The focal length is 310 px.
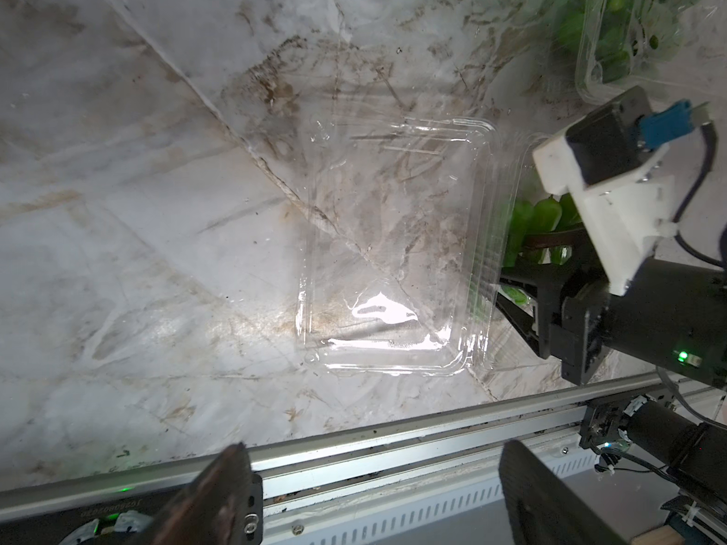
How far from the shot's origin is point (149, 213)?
0.19 meters

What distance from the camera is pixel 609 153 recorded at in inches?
5.85

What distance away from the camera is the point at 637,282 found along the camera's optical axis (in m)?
0.18

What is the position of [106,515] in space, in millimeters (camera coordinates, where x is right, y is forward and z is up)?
(-176, 218, -156)

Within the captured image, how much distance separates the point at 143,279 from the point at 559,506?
8.96 inches

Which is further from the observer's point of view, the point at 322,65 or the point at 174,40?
the point at 322,65

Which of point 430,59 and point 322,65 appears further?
point 430,59

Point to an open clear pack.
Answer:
(396, 369)

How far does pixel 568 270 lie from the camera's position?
0.664 ft

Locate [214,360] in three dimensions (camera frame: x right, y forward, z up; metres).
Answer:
(-0.105, 0.225, -0.059)

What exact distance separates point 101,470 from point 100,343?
9.0 centimetres

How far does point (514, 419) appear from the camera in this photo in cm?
35.9

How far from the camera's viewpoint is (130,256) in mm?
194

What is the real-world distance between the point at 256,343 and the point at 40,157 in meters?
0.15

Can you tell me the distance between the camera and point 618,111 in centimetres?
14.3

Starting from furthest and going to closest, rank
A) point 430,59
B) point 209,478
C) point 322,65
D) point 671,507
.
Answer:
point 671,507, point 430,59, point 322,65, point 209,478

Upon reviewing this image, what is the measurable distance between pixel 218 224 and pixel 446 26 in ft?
0.66

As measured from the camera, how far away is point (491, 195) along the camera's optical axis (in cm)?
26.7
